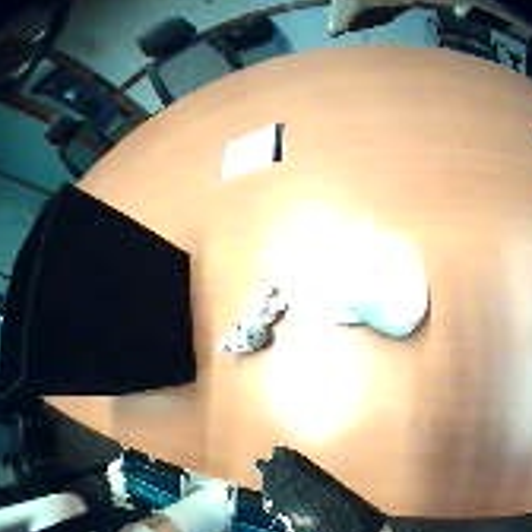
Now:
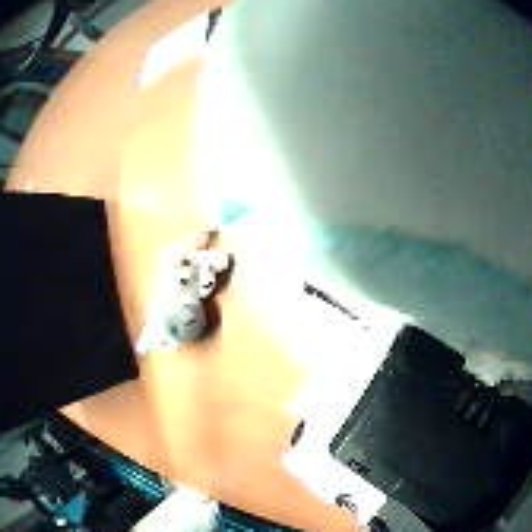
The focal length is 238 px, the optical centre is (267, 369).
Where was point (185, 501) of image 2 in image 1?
[211, 497]
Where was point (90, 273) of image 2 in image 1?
[178, 300]
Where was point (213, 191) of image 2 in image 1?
[278, 267]
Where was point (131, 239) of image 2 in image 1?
[211, 285]
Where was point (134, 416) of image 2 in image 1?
[178, 417]
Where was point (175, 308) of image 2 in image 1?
[255, 325]
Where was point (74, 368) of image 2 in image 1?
[160, 358]
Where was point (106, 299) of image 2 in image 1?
[185, 321]
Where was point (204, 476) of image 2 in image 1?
[236, 465]
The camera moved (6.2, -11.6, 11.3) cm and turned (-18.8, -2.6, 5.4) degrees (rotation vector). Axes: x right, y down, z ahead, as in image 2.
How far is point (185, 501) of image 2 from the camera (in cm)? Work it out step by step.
In image 1: (211, 497)
Lens distortion: too large to triangulate
Estimated depth ≈ 35.8 cm
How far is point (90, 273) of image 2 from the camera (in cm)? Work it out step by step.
In image 1: (178, 300)
Lens distortion: too large to triangulate
Estimated depth ≈ 24.5 cm
